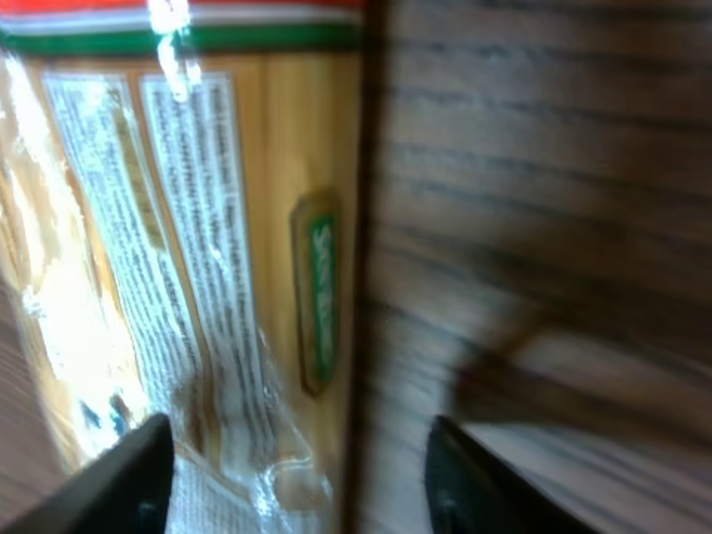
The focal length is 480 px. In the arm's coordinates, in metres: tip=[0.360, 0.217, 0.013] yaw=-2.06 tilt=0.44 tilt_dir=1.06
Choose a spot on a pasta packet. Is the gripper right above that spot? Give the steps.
Pasta packet: at (157, 113)
Going straight down, the gripper lands at: (302, 430)
Error right in the picture ≈ -0.020 m
Error up in the picture ≈ 0.062 m
Picture right, in the arm's axes = (cos(yaw), sin(yaw)) = (cos(-2.06), sin(-2.06)) = (-0.470, -0.883)
Picture up, in the arm's axes = (-sin(yaw), cos(yaw)) = (0.883, -0.470)
Move = error right * picture right + error up * picture up = -0.020 * (-0.470, -0.883) + 0.062 * (0.883, -0.470) = (0.064, -0.011) m
New position = tip + move = (0.360, 0.217) + (0.064, -0.011) = (0.424, 0.206) m
Distance to move = sqrt(0.064^2 + (-0.011)^2) = 0.065 m
Lined up (within 0.02 m)? 0.065 >= 0.02, so no
